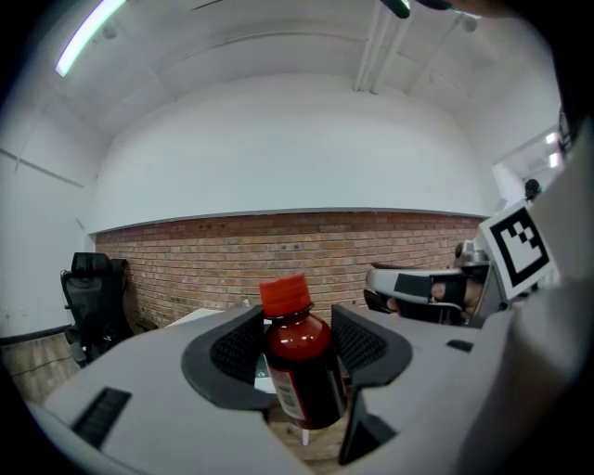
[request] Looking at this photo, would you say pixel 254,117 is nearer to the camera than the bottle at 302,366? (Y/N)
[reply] N
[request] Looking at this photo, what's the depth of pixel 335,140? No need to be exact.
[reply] 89 centimeters
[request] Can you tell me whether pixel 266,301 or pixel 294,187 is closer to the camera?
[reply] pixel 266,301
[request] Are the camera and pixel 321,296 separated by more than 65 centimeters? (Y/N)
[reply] Y
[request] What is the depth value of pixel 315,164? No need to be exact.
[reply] 87 centimeters
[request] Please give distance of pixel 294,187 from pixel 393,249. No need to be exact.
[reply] 87 centimeters
